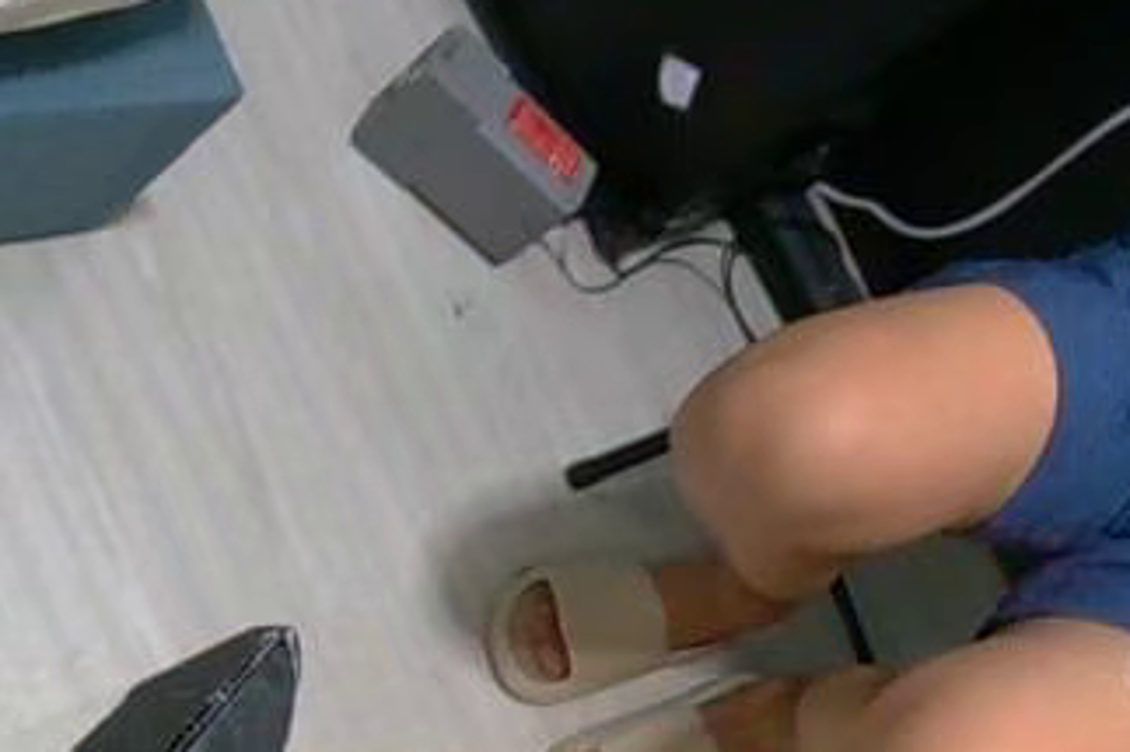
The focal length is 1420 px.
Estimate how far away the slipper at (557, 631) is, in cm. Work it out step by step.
Real span ~ 14.0 cm
Edges: (491, 655), (656, 596)
Span in pixels = sqrt((656 - 491)**2 + (655 - 596)**2) = 175 px
Depth = focal length * real span / span in pixels = 1420 * 14.0 / 175 = 113.6 cm
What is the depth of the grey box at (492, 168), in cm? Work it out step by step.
Real span ~ 16.8 cm
Edges: (400, 76), (548, 225)
Span in pixels = sqrt((548 - 400)**2 + (225 - 76)**2) = 210 px
Depth = focal length * real span / span in pixels = 1420 * 16.8 / 210 = 113.6 cm
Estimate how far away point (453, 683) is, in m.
1.066
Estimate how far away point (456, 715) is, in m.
1.058
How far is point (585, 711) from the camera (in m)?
1.143
